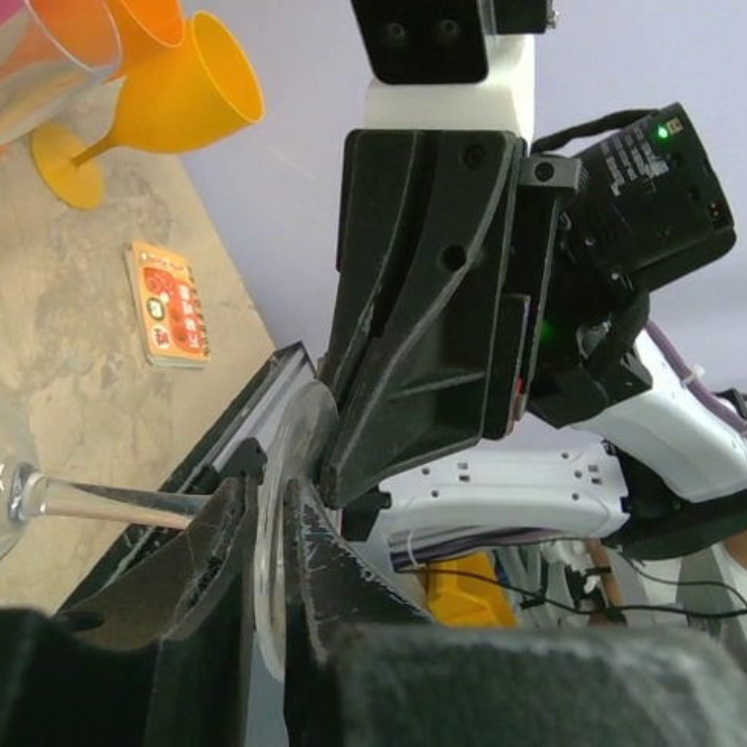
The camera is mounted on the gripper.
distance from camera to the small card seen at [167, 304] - 59.7cm
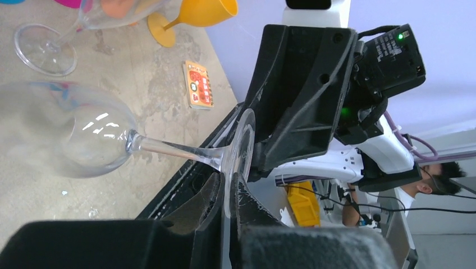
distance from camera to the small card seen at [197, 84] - 57.2cm
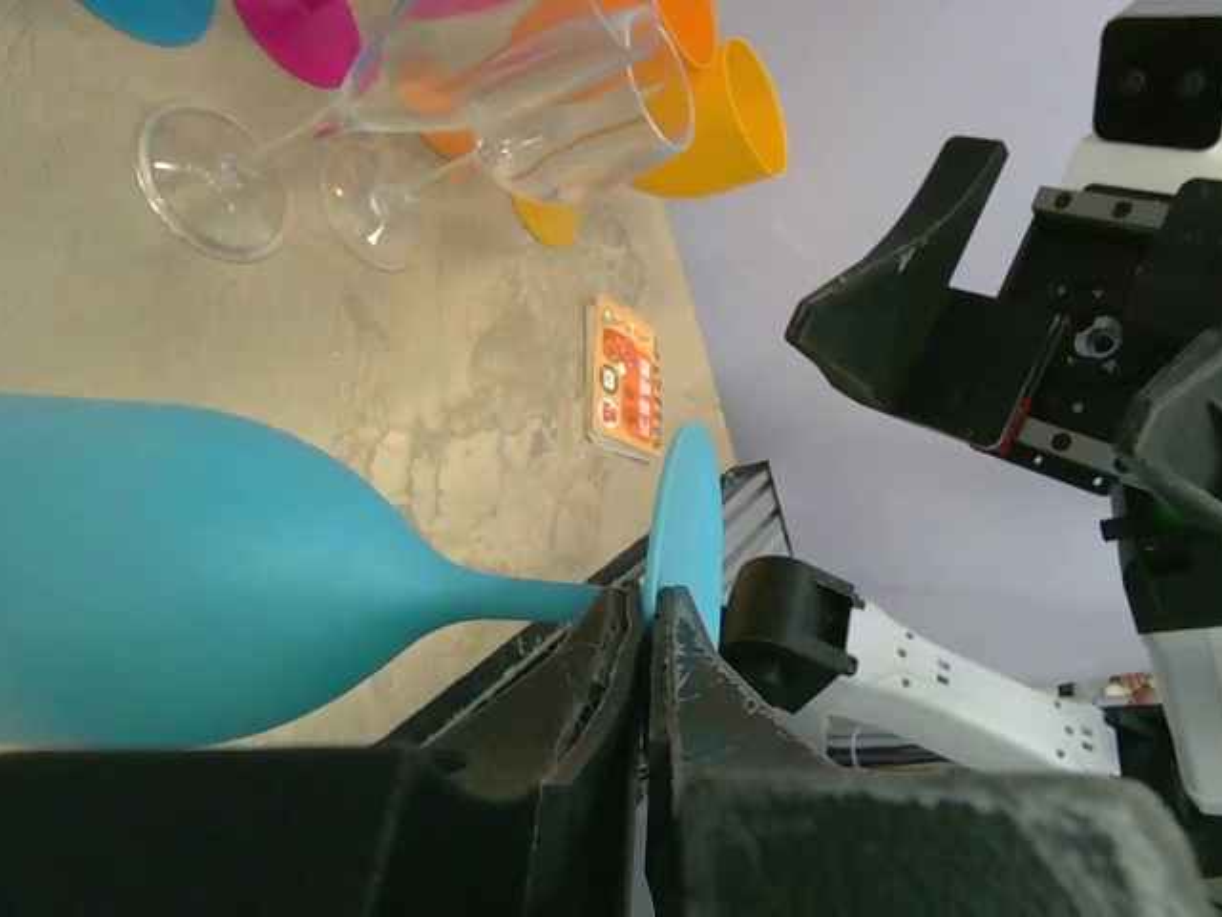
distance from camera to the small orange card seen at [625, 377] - 61.0cm
